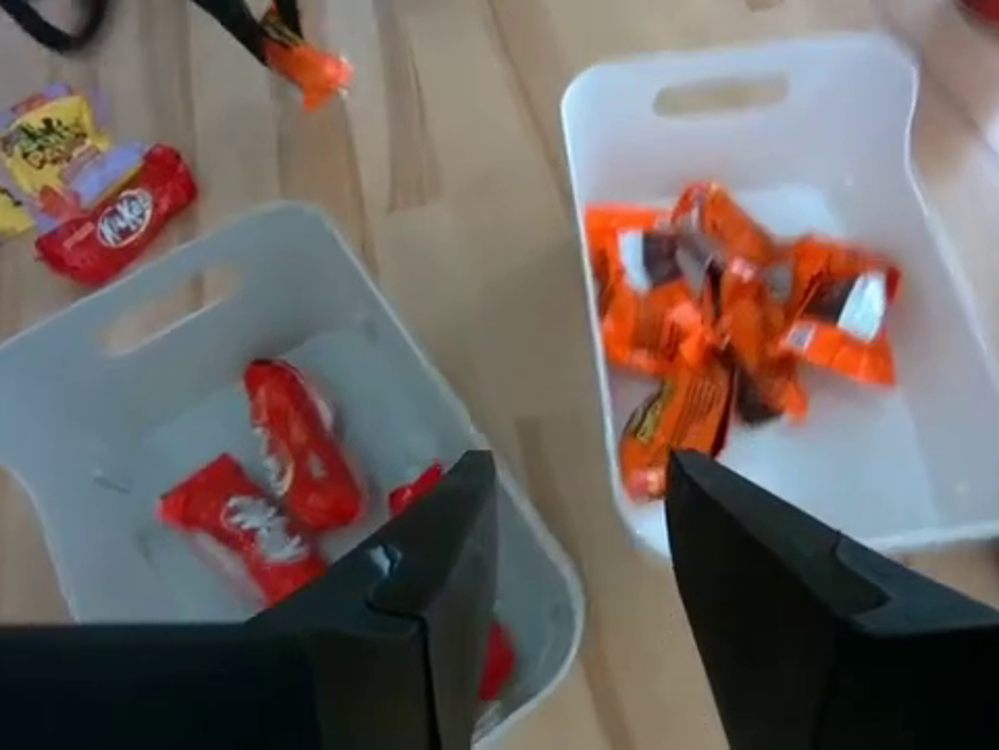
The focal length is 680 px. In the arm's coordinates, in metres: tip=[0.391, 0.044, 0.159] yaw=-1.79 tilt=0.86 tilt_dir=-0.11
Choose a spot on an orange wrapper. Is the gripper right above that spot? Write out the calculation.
Orange wrapper: pixel (677, 419)
Going straight down, the gripper lands at: (615, 628)
Gap right in the picture ≈ 0.027 m
Gap up in the picture ≈ 0.072 m
Picture right, in the arm's axes = (cos(yaw), sin(yaw)) = (cos(-1.79), sin(-1.79)) = (-0.217, -0.976)
Picture up, in the arm's axes = (-sin(yaw), cos(yaw)) = (0.976, -0.217)
Move = gap right * picture right + gap up * picture up = 0.027 * (-0.217, -0.976) + 0.072 * (0.976, -0.217) = (0.064, -0.042) m
New position = tip + move = (0.391, 0.044) + (0.064, -0.042) = (0.455, 0.002) m
Length of the move = sqrt(0.064^2 + (-0.042)^2) = 0.077 m
Lined up (within 0.02 m)? 0.077 >= 0.02, so no
